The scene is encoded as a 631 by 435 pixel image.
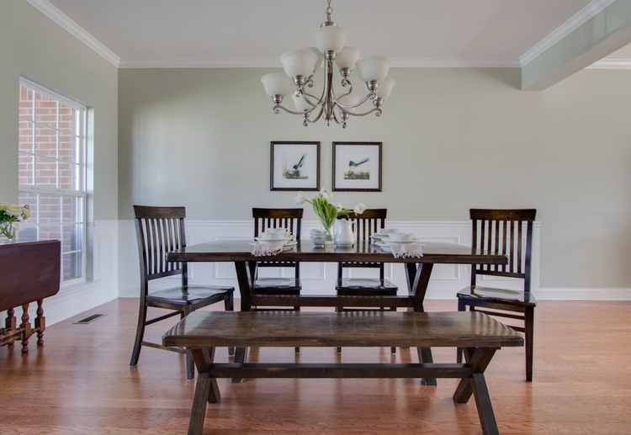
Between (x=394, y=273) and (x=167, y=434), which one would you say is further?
(x=394, y=273)

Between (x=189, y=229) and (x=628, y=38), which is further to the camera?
(x=189, y=229)

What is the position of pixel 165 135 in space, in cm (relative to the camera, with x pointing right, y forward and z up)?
(-165, 410, 89)

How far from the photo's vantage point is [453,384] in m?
2.05

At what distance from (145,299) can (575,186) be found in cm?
432

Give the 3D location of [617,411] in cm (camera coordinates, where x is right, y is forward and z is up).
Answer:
(143, 178, -92)

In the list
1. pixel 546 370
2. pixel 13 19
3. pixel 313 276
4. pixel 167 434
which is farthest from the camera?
pixel 313 276

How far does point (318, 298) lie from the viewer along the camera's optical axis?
2.25 meters

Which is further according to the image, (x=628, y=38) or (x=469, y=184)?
(x=469, y=184)

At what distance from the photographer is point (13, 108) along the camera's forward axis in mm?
2723

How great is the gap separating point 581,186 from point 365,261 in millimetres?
3462

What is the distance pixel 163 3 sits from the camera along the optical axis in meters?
2.98

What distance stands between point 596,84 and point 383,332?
4185mm

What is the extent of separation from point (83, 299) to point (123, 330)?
89cm

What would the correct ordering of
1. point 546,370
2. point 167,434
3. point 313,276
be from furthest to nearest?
point 313,276 → point 546,370 → point 167,434

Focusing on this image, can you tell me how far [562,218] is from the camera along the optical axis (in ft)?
13.3

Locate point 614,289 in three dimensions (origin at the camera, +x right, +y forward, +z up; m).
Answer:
(3.24, 4.06, -0.78)

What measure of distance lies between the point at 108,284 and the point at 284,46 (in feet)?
10.0

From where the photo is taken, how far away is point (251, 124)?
161 inches

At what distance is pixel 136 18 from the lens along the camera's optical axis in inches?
127

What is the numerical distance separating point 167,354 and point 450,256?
1878 millimetres

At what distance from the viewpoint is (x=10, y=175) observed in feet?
8.89

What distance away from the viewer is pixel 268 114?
4.09 meters
